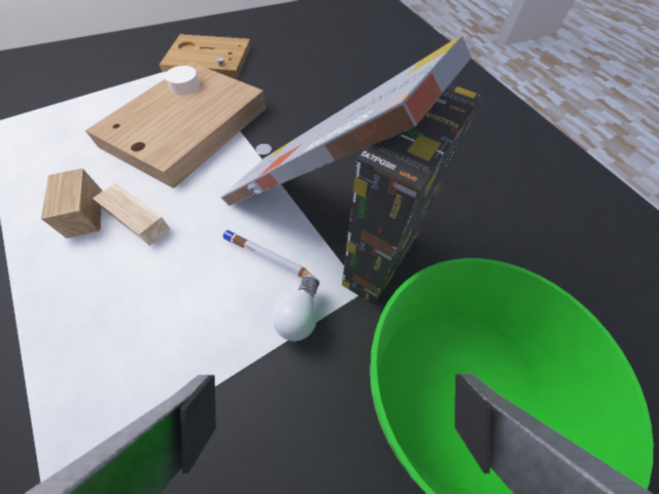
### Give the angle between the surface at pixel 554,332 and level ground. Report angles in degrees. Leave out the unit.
81

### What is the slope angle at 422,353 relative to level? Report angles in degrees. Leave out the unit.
0

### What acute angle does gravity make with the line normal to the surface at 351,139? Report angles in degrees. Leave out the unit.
90

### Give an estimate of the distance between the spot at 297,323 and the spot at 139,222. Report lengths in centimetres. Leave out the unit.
20

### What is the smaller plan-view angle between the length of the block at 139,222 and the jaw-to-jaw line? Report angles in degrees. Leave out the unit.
36

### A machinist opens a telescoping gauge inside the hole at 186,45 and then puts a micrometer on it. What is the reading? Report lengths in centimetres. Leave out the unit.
3

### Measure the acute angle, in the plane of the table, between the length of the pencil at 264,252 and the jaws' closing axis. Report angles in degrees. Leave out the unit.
28

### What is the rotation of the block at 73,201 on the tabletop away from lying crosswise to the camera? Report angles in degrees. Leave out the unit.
71

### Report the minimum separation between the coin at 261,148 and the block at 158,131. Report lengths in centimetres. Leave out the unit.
4

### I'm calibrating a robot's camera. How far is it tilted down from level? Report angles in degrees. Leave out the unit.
59

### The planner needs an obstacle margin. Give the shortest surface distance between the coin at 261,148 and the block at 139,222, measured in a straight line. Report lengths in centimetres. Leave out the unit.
14

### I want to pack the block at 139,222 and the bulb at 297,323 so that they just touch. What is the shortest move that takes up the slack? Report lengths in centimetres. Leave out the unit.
16

